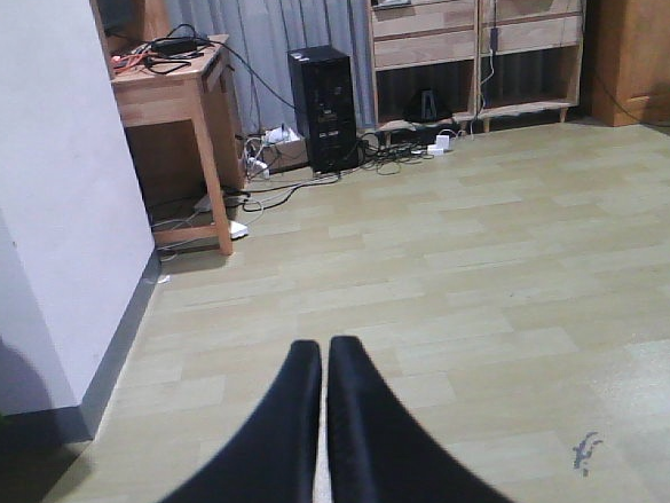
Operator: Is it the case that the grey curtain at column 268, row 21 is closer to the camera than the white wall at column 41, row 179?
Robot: nope
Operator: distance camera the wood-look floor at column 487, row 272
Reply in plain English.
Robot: About 1.94 m.
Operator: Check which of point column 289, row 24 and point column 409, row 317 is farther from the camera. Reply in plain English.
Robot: That's point column 289, row 24.
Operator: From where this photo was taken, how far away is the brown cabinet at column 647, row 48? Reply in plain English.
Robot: Close to 3.03 m.
